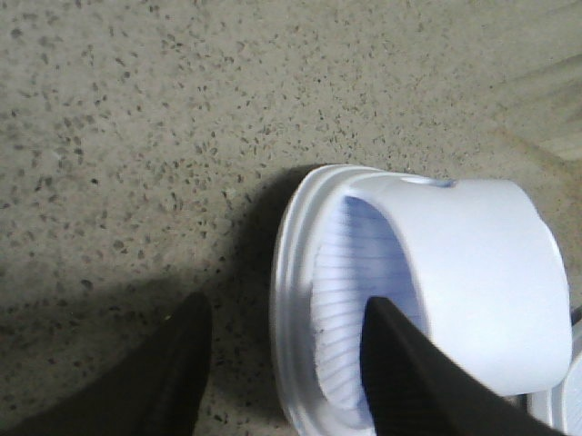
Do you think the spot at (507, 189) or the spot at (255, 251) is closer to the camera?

spot at (255, 251)

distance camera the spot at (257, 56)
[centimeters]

17.7

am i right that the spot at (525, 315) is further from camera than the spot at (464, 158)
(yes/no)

no

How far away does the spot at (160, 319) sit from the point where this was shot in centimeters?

13.1

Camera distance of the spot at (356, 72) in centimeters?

22.1

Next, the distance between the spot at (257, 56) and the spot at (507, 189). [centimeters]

11.9

